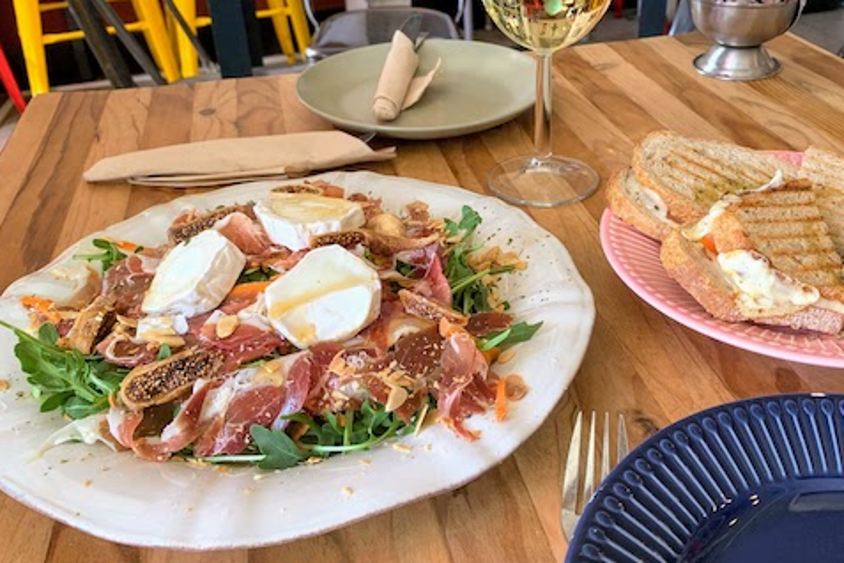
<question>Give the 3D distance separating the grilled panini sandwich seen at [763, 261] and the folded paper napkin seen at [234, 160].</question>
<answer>approximately 40.2 centimeters</answer>
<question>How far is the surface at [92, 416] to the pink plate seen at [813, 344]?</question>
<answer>approximately 37.8 centimeters</answer>
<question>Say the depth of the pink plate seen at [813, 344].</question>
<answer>approximately 60.5 centimeters</answer>
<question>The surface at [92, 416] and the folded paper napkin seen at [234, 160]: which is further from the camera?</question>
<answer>the folded paper napkin seen at [234, 160]</answer>
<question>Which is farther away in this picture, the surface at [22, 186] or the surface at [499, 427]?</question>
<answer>the surface at [22, 186]</answer>
